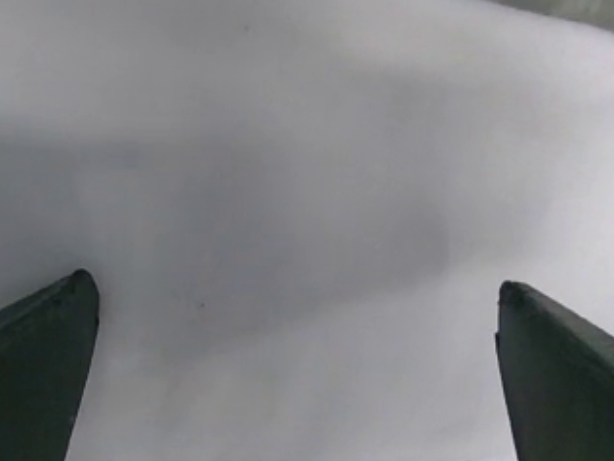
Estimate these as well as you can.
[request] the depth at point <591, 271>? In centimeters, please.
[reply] 21 cm
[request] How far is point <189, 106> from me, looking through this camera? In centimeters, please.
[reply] 15 cm
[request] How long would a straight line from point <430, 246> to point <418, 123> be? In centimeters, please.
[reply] 3 cm
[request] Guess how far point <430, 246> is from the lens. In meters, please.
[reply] 0.18 m
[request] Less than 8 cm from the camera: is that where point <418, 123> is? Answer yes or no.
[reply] No
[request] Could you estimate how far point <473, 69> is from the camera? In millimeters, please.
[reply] 170 mm
